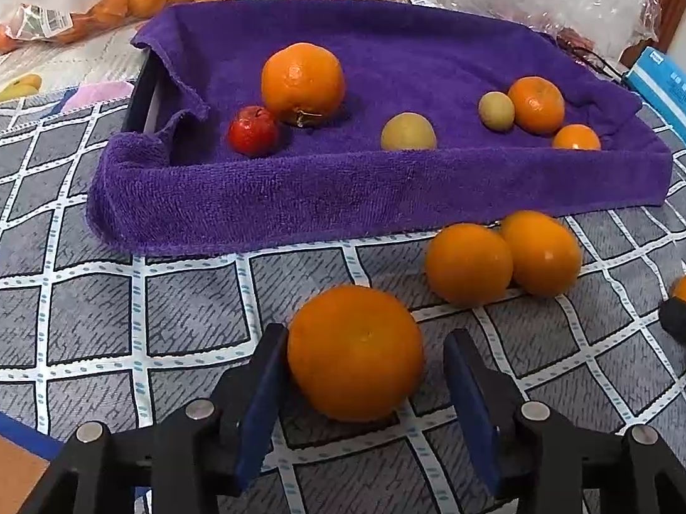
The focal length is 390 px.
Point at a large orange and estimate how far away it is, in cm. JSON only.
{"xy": [356, 353], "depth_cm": 9.8}
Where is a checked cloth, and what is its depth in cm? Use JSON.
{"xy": [186, 305], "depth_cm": 12.3}
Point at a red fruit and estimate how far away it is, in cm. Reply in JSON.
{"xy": [252, 130], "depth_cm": 16.2}
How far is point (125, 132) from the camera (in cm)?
12.5
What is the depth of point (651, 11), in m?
0.36
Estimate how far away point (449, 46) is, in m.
0.30
